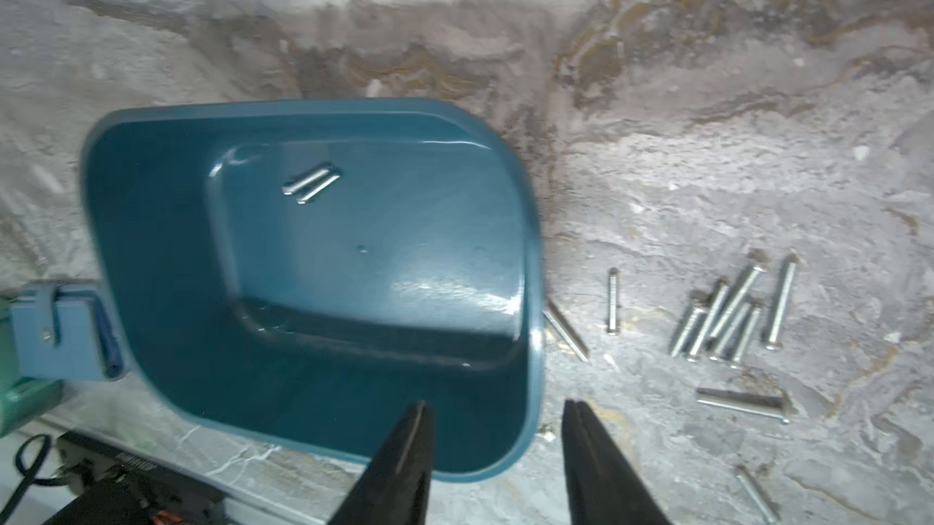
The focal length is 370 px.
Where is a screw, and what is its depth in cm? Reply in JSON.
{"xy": [791, 259], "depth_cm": 17.8}
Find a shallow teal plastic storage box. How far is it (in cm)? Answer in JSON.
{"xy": [299, 318], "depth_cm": 25.8}
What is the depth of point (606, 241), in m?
0.197
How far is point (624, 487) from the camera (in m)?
0.068
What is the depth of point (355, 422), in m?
0.208
